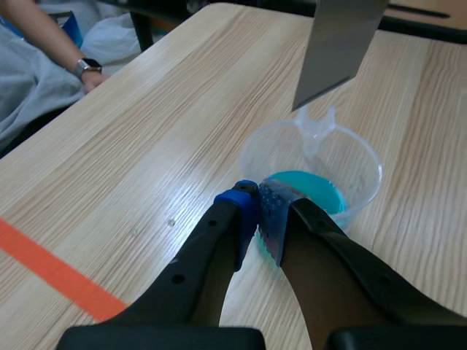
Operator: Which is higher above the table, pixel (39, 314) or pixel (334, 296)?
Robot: pixel (334, 296)
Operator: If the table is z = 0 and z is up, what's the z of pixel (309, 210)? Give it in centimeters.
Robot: 15
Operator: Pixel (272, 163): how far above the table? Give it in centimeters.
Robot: 5
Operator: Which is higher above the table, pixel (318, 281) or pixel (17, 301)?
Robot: pixel (318, 281)
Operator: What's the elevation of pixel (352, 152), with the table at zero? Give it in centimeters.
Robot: 8
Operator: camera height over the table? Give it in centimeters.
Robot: 23
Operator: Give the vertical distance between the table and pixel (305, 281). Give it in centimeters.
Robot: 14
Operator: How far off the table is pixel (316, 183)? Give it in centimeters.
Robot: 3
